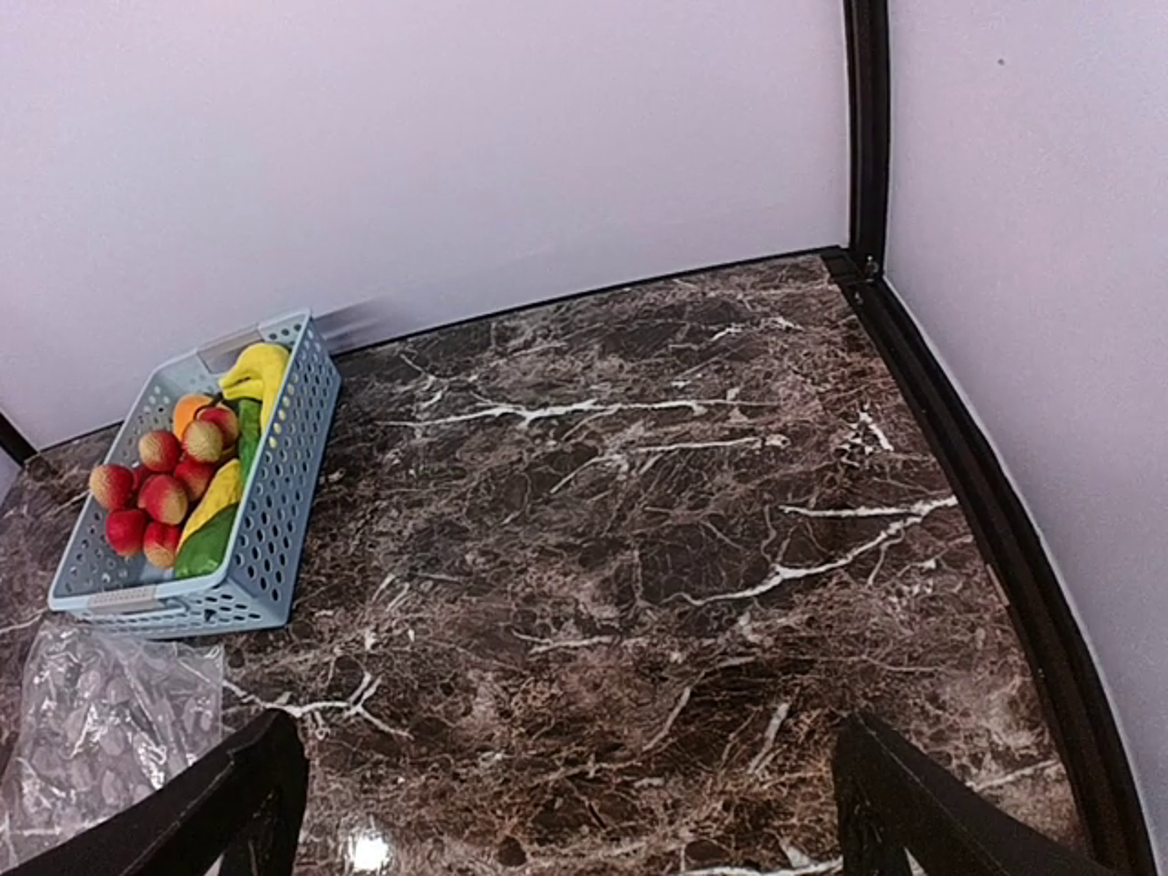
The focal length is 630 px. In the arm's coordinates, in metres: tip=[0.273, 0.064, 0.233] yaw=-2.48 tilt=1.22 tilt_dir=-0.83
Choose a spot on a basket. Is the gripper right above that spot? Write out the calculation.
Basket: pixel (119, 594)
Spot straight below the gripper: (677, 860)
Error right in the image ≈ -0.355 m
Error up in the image ≈ 0.137 m
Image right, in the arm's axes = (cos(yaw), sin(yaw)) = (cos(-2.48), sin(-2.48)) = (-0.789, -0.614)
Image up, in the arm's axes = (-sin(yaw), cos(yaw)) = (0.614, -0.789)
Move = error right × image right + error up × image up = -0.355 × (-0.789, -0.614) + 0.137 × (0.614, -0.789) = (0.364, 0.110) m
Target = tip + move = (0.273, 0.064) + (0.364, 0.110) = (0.637, 0.174) m
Distance to move = √(0.364² + 0.110²) = 0.380 m
Lined up (within 0.02 m)? 0.380 ≥ 0.02, so no
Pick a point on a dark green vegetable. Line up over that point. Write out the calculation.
Dark green vegetable: pixel (201, 555)
Spot straight below the gripper: (677, 860)
Error right in the image ≈ -0.295 m
Error up in the image ≈ 0.174 m
Image right, in the arm's axes = (cos(yaw), sin(yaw)) = (cos(-2.48), sin(-2.48)) = (-0.789, -0.614)
Image up, in the arm's axes = (-sin(yaw), cos(yaw)) = (0.614, -0.789)
Move = error right × image right + error up × image up = -0.295 × (-0.789, -0.614) + 0.174 × (0.614, -0.789) = (0.340, 0.044) m
Target = tip + move = (0.273, 0.064) + (0.340, 0.044) = (0.613, 0.108) m
Distance to move = √(0.340² + 0.044²) = 0.343 m
Lined up before moving (within 0.02 m)? 0.343 ≥ 0.02, so no
